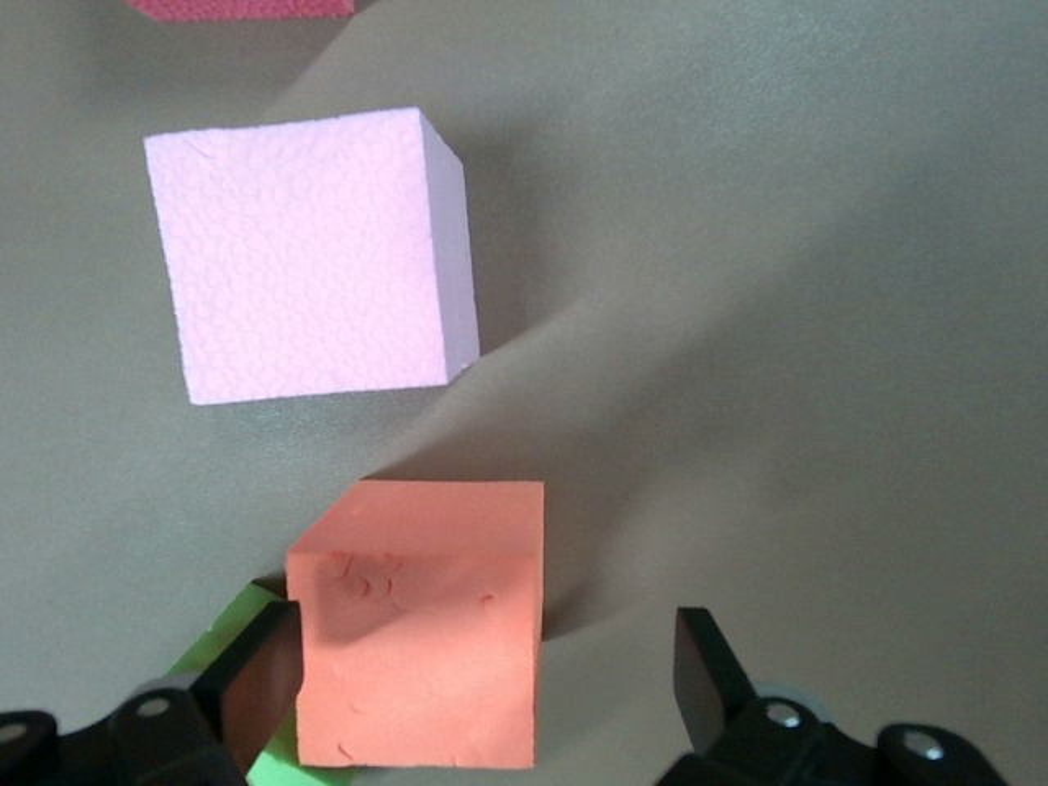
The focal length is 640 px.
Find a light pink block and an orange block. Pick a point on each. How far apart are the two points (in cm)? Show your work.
Light pink block: pixel (315, 236), depth ≈ 13.7 cm
Orange block: pixel (416, 577), depth ≈ 15.4 cm
Difference across the image ≈ 8.1 cm
Depth difference = 15.4 - 13.7 = 1.7 cm
Distance = √(difference across the image² + depth difference²) = √(8.1² + 1.7²) = 8.3 cm
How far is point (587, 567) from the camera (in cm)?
21.5
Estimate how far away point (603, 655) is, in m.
0.22
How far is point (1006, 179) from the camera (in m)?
0.19
